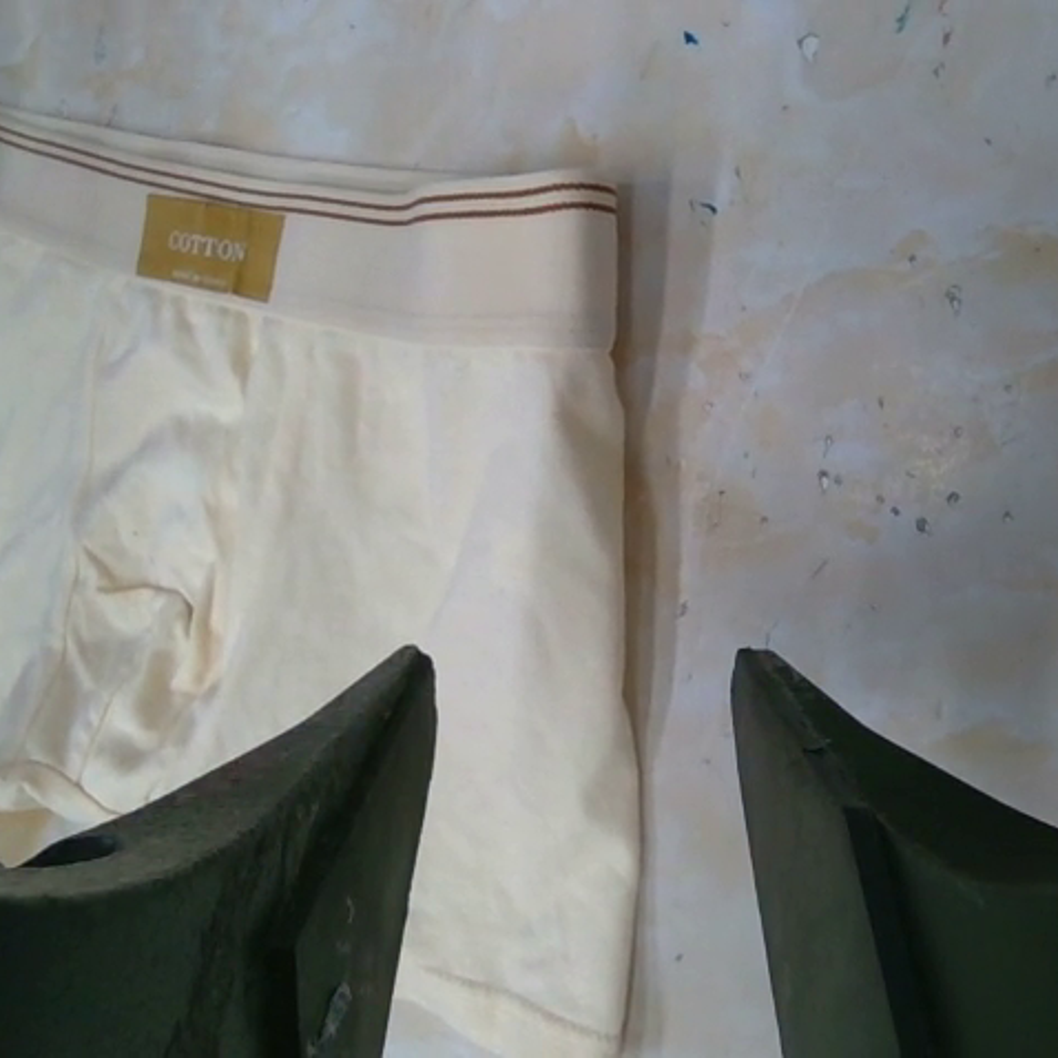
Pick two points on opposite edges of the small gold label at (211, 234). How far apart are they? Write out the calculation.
Physical span ≈ 2.4 cm
Endpoints: (201, 288), (217, 203)
Apparent span = √((217 − 201)² + (288 − 203)²) = 86 px
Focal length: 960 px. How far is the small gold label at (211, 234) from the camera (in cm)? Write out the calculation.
Depth = focal length × physical span ÷ apparent span = 960 × 2.4 ÷ 86 = 26.8 cm
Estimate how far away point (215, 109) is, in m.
0.264
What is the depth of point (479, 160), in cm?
22.3
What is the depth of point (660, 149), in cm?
20.0
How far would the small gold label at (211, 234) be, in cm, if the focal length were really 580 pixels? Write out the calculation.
Depth = focal length × physical span ÷ apparent span = 580 × 2.4 ÷ 86 = 16.2 cm
